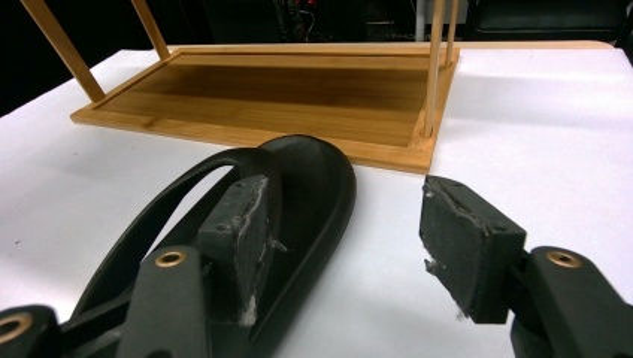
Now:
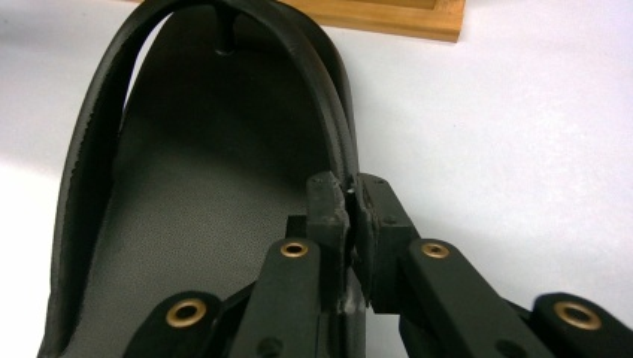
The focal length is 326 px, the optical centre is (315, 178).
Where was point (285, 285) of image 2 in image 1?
on the gripper
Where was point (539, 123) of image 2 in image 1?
hidden
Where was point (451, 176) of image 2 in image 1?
[414, 305]
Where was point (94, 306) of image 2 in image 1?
out of view
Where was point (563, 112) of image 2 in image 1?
hidden
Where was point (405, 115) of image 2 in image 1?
[378, 244]
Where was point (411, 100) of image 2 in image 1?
[384, 229]
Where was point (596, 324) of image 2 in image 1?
on the gripper
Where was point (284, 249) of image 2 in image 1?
on the gripper
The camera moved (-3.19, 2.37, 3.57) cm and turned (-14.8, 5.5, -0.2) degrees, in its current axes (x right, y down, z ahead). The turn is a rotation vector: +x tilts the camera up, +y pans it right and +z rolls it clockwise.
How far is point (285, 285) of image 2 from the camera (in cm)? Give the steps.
In image 1: it moves with the camera, so can't triangulate
Depth ≈ 6.0 cm
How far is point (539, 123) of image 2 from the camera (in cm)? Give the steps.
In image 1: hidden, so can't triangulate
Depth ≈ 17.8 cm
